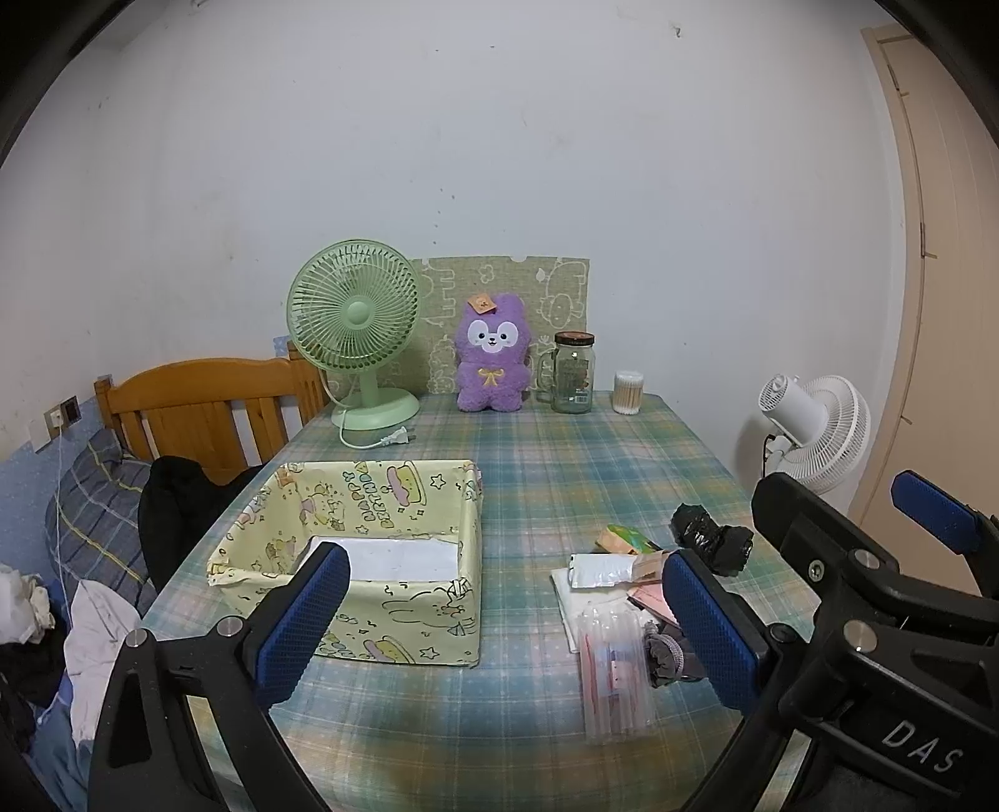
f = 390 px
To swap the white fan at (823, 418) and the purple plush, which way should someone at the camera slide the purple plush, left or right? right
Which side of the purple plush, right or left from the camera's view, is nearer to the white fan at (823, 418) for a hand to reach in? right
